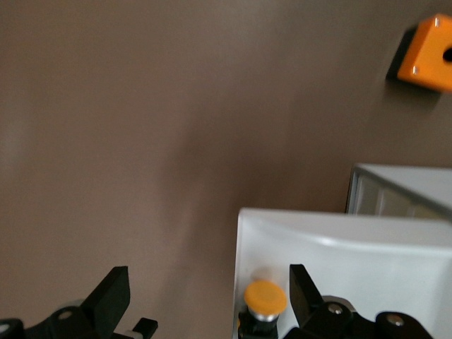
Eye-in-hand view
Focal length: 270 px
Tell me the sideways offset of the yellow button at pixel x=265, y=299 relative to the end effector. Use a full sentence.
Answer:
The left/right displacement of the yellow button at pixel x=265, y=299 relative to the tool tip is 47 millimetres to the right.
How far ahead of the fingertips, along the approach axis, is the yellow button at pixel x=265, y=299? Use a full sentence.
Answer:
Depth-wise, along the approach, the yellow button at pixel x=265, y=299 lies in front of the fingers by 80 millimetres.
Where is the orange box at pixel x=426, y=67 vertically relative to where my hand is pointing, in the wrist camera image? Use a full sentence.
Answer:
The gripper's vertical error to the orange box at pixel x=426, y=67, expressed in its own frame, is 171 millimetres up.
Forward distance along the gripper's axis, fingertips to the orange box at pixel x=426, y=67? Use a full sentence.
Answer:
In the gripper's forward direction, the gap from the tips to the orange box at pixel x=426, y=67 measures 206 millimetres.
Find the left/right offset of the orange box at pixel x=426, y=67 relative to the tips of the gripper. Use a full sentence.
Answer:
Lining my fingers up with the orange box at pixel x=426, y=67 takes a sideways move of 270 millimetres to the right.
